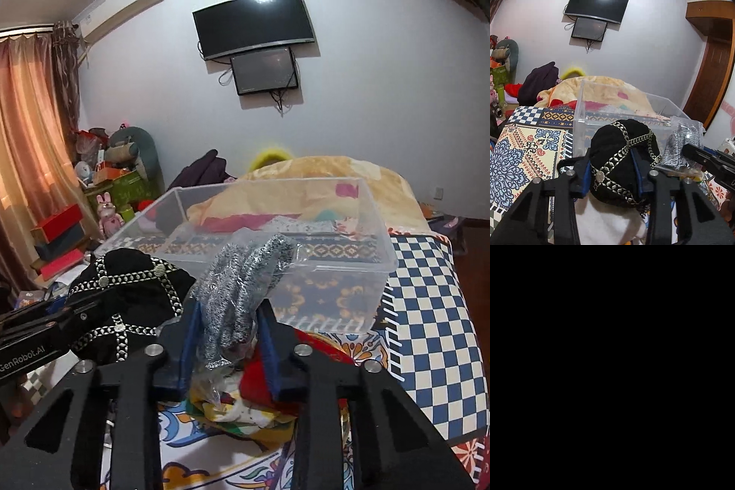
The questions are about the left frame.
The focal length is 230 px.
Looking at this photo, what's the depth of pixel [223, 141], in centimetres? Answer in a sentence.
Pixel [223, 141] lies at roughly 155.1 cm from the camera.
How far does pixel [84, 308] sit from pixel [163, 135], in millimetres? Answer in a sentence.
The distance from pixel [163, 135] to pixel [84, 308] is 1818 mm.
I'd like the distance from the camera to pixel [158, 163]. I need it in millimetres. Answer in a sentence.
The estimated depth of pixel [158, 163] from the camera is 1677 mm.
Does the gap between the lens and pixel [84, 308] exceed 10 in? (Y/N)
N
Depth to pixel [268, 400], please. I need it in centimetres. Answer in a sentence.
Pixel [268, 400] is at a depth of 8.4 cm.
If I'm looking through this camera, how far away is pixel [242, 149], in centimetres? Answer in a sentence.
The depth of pixel [242, 149] is 155.8 cm.
